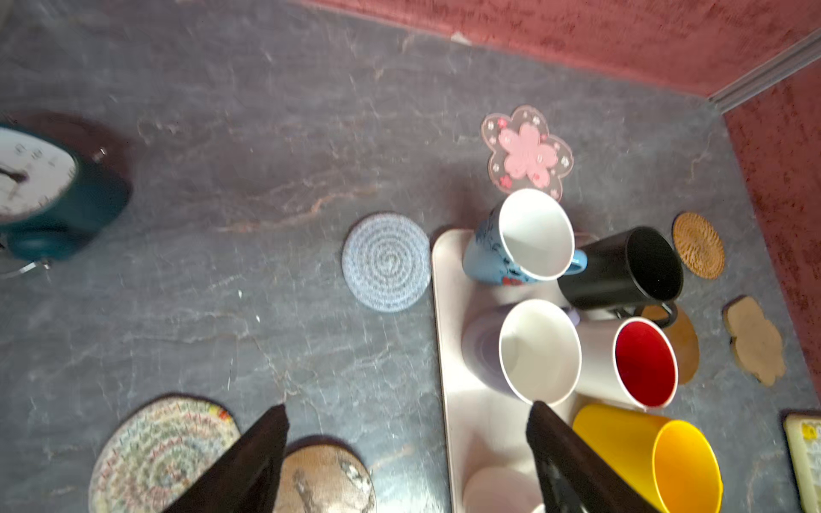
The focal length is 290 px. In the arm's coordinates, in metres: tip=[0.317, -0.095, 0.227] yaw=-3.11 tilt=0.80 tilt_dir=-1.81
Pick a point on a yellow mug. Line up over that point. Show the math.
Yellow mug: pixel (645, 462)
Spot straight below the gripper: (351, 371)
Offset right in the picture ~ 0.250 m
Offset up in the picture ~ -0.071 m
Picture right, in the arm's axes = (cos(yaw), sin(yaw)) = (cos(-3.11), sin(-3.11)) = (-1.000, -0.032)
Picture up, in the arm's axes = (-sin(yaw), cos(yaw)) = (0.032, -1.000)
Move = offset right * picture right + offset up * picture up = 0.250 * (-1.000, -0.032) + (-0.071) * (0.032, -1.000) = (-0.252, 0.063) m
New position = tip + move = (0.317, -0.095) + (-0.252, 0.063) = (0.065, -0.032) m
Length of the move = sqrt((-0.252)**2 + 0.063**2) = 0.260 m
Already lined up (within 0.02 m)? 0.260 >= 0.02, so no
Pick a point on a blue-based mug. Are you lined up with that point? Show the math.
Blue-based mug: pixel (543, 241)
Spot straight below the gripper: (351, 371)
Offset right in the picture ~ 0.184 m
Offset up in the picture ~ 0.119 m
Picture right, in the arm's axes = (cos(yaw), sin(yaw)) = (cos(-3.11), sin(-3.11)) = (-1.000, -0.032)
Picture up, in the arm's axes = (-sin(yaw), cos(yaw)) = (0.032, -1.000)
Move = offset right * picture right + offset up * picture up = 0.184 * (-1.000, -0.032) + 0.119 * (0.032, -1.000) = (-0.180, -0.125) m
New position = tip + move = (0.317, -0.095) + (-0.180, -0.125) = (0.137, -0.220) m
Length of the move = sqrt((-0.180)**2 + (-0.125)**2) = 0.219 m
Lined up (within 0.02 m)? 0.219 >= 0.02, so no
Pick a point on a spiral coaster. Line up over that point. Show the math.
Spiral coaster: pixel (386, 253)
Spot straight below the gripper: (351, 371)
Offset right in the picture ~ 0.034 m
Offset up in the picture ~ 0.118 m
Picture right, in the arm's axes = (cos(yaw), sin(yaw)) = (cos(-3.11), sin(-3.11)) = (-1.000, -0.032)
Picture up, in the arm's axes = (-sin(yaw), cos(yaw)) = (0.032, -1.000)
Move = offset right * picture right + offset up * picture up = 0.034 * (-1.000, -0.032) + 0.118 * (0.032, -1.000) = (-0.030, -0.119) m
New position = tip + move = (0.317, -0.095) + (-0.030, -0.119) = (0.287, -0.214) m
Length of the move = sqrt((-0.030)**2 + (-0.119)**2) = 0.123 m
Already lined up (within 0.02 m)? 0.123 >= 0.02, so no
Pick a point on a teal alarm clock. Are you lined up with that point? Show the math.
Teal alarm clock: pixel (66, 196)
Spot straight below the gripper: (351, 371)
Offset right in the picture ~ -0.229 m
Offset up in the picture ~ 0.127 m
Picture right, in the arm's axes = (cos(yaw), sin(yaw)) = (cos(-3.11), sin(-3.11)) = (-1.000, -0.032)
Picture up, in the arm's axes = (-sin(yaw), cos(yaw)) = (0.032, -1.000)
Move = offset right * picture right + offset up * picture up = -0.229 * (-1.000, -0.032) + 0.127 * (0.032, -1.000) = (0.233, -0.120) m
New position = tip + move = (0.317, -0.095) + (0.233, -0.120) = (0.550, -0.215) m
Length of the move = sqrt(0.233**2 + (-0.120)**2) = 0.262 m
Lined up (within 0.02 m)? 0.262 >= 0.02, so no
